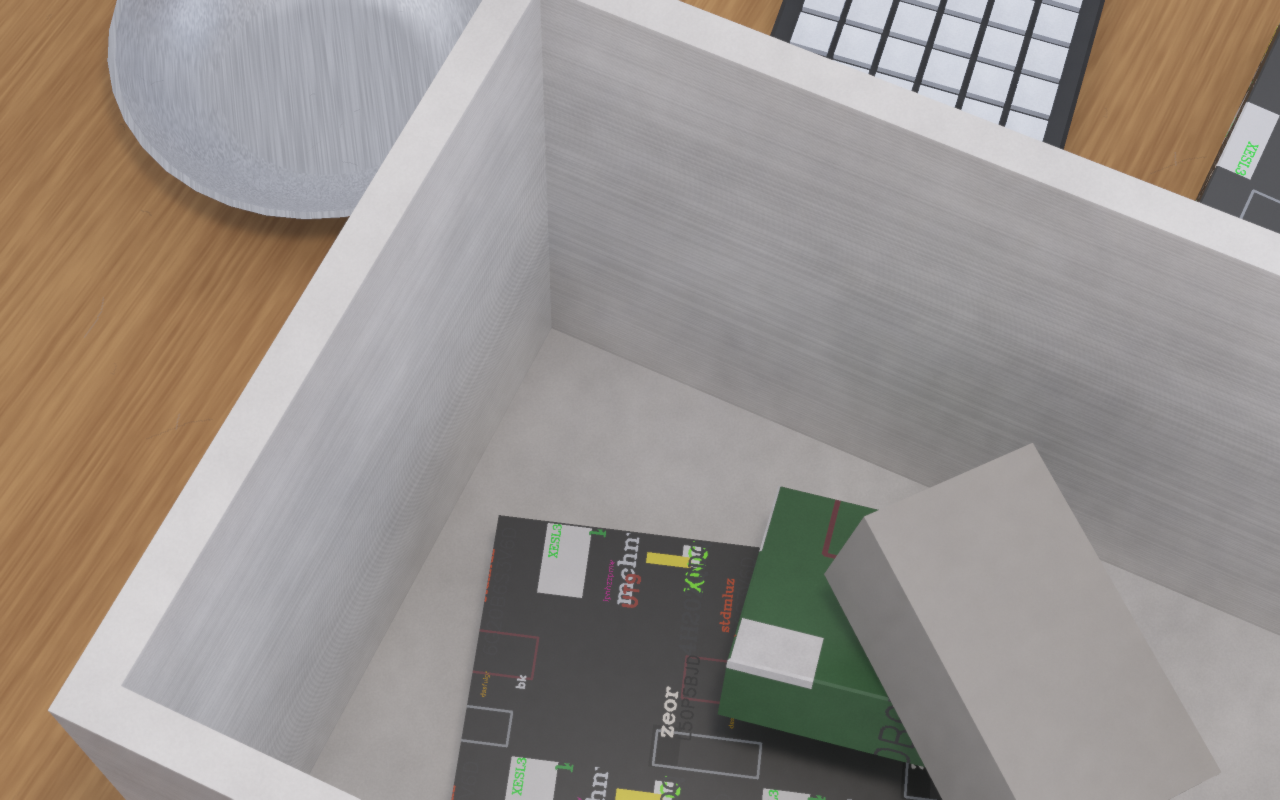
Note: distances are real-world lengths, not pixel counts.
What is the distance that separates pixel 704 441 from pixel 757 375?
0.039m

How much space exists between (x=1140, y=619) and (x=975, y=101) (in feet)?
0.735

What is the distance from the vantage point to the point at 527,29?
577 mm

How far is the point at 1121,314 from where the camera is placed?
586 millimetres

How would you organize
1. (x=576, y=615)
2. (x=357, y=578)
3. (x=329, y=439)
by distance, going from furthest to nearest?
(x=576, y=615) → (x=357, y=578) → (x=329, y=439)

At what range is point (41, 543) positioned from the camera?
72.7cm

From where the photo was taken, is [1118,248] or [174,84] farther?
[174,84]

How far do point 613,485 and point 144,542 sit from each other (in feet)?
0.579

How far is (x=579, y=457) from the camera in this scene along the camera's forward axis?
74.4 cm

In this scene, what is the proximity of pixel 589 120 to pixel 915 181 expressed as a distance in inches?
4.41

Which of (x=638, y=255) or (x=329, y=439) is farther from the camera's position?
(x=638, y=255)

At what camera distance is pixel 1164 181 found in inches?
31.78

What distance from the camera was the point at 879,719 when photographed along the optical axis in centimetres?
62.3

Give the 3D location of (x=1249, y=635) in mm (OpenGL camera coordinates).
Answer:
(225, -87, -720)

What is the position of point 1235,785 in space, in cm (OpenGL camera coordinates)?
(21.2, -13.7, -69.5)

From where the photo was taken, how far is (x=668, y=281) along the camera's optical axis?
69.2 centimetres

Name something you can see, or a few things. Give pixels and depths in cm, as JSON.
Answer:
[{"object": "bowl", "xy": [277, 92], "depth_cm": 81.0}]

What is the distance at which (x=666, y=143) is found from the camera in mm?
615
